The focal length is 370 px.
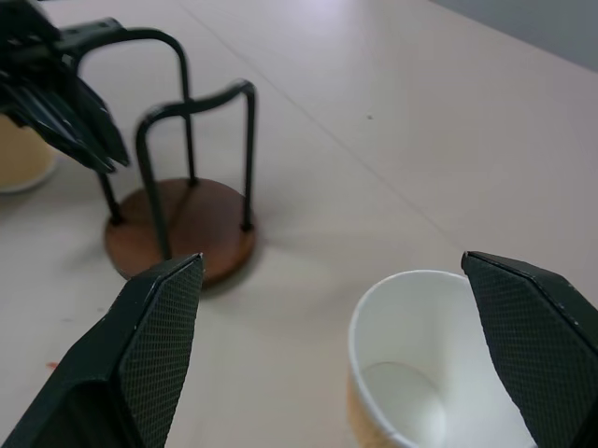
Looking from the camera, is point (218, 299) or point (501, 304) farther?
point (218, 299)

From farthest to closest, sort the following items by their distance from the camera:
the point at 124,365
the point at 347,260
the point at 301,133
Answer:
the point at 301,133, the point at 347,260, the point at 124,365

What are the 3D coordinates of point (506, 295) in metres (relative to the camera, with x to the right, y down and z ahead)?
(0.047, 0.016, 0.082)

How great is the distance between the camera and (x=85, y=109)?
193 mm

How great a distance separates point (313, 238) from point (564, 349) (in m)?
0.216

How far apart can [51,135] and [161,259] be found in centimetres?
9.6

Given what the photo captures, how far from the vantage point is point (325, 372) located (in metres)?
0.209

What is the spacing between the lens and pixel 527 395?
0.243 feet

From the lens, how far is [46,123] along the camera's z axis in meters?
0.187

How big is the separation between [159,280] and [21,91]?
0.182m

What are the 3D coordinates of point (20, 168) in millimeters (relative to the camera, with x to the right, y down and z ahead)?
(-210, -43, 279)

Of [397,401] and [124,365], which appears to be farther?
[397,401]

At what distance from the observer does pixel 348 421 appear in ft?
0.624

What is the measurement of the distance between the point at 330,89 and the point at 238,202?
212mm

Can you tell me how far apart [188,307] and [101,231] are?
8.43 inches

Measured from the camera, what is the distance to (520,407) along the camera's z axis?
7.6 centimetres

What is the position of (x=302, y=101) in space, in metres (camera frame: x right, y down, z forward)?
(0.009, -0.135, 0.404)

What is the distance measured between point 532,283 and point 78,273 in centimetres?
26.0

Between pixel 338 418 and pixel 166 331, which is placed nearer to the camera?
pixel 166 331

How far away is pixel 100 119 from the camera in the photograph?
0.196 meters

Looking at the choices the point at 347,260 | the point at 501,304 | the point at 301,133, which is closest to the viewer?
the point at 501,304

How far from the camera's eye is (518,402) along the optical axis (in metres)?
0.077

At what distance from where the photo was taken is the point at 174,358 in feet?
0.256
